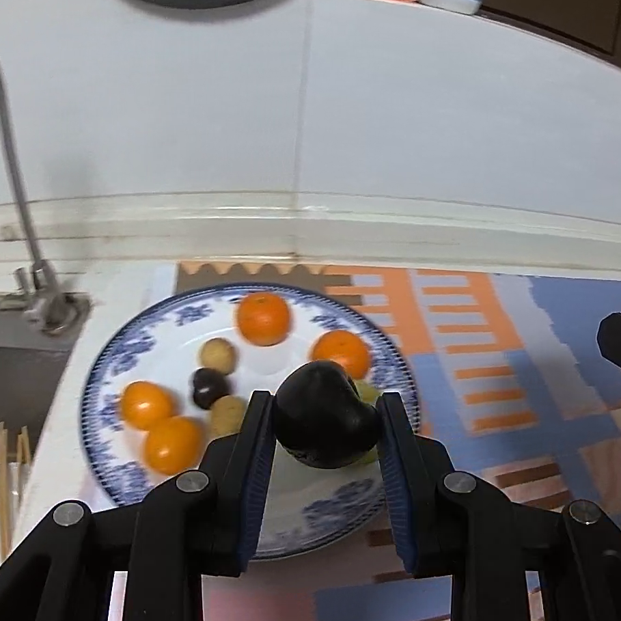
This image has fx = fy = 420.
**Question:** Would the robot find the dark fruit at (x=324, y=423) narrow enough for its fingers, which open to 46 millimeters? Format: JSON
**Answer:** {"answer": true}

**Question:** Along the camera's depth axis, is the blue-patterned white plate at (x=313, y=507) farther or closer than the dark fruit at (x=324, y=423)? Format: JSON
**Answer:** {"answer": "farther"}

